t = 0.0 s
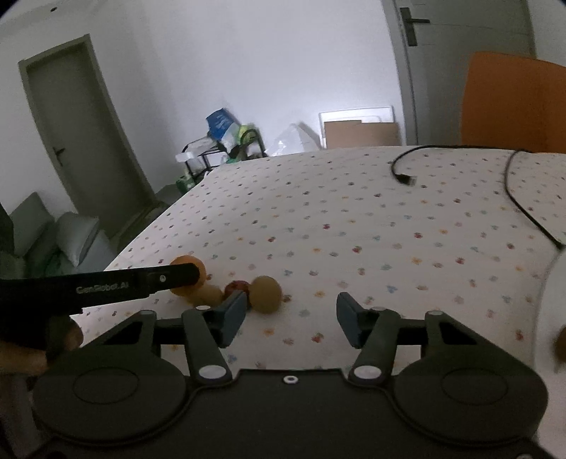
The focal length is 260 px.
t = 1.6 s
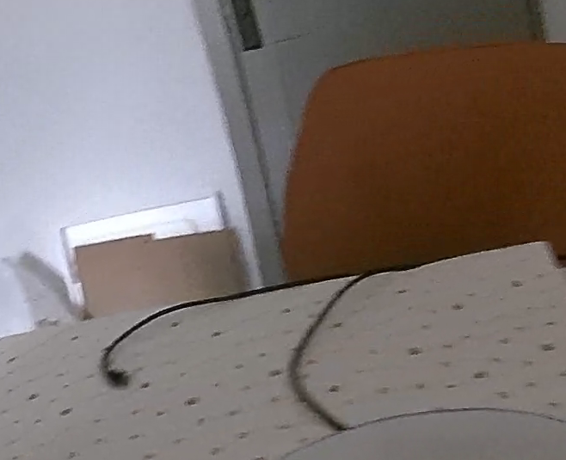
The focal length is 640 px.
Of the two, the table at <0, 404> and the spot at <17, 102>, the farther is the spot at <17, 102>.
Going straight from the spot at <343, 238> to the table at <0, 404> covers 0.37 metres.
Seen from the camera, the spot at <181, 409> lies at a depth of 0.37 metres.
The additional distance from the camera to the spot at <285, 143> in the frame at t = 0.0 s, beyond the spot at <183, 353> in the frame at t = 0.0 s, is 1.33 metres.
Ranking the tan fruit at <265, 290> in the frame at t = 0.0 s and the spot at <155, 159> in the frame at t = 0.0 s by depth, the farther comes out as the spot at <155, 159> in the frame at t = 0.0 s.
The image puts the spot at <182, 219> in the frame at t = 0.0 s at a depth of 0.36 metres.
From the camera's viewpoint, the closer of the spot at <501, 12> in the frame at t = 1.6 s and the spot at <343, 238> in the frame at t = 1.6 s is the spot at <343, 238> in the frame at t = 1.6 s.
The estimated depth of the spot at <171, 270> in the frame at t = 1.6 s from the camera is 1.68 metres.
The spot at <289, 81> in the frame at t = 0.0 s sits 1.45 metres from the camera.
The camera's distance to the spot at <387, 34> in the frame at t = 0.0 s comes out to 1.05 metres.
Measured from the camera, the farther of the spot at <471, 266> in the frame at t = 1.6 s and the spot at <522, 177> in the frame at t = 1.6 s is the spot at <522, 177> in the frame at t = 1.6 s.
